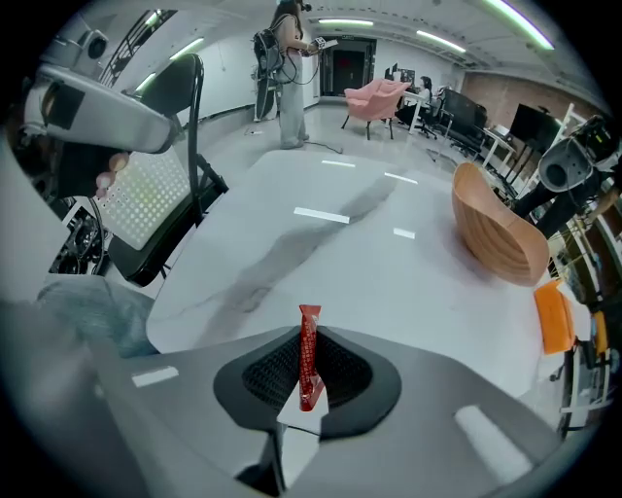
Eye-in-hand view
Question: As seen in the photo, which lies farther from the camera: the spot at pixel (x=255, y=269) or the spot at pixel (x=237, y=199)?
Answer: the spot at pixel (x=237, y=199)

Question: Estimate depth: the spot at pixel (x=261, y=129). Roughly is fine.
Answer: ~78 inches

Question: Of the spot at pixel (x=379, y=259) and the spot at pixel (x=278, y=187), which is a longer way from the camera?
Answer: the spot at pixel (x=278, y=187)

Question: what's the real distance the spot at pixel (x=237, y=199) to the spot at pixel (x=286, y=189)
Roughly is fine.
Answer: ~4 inches

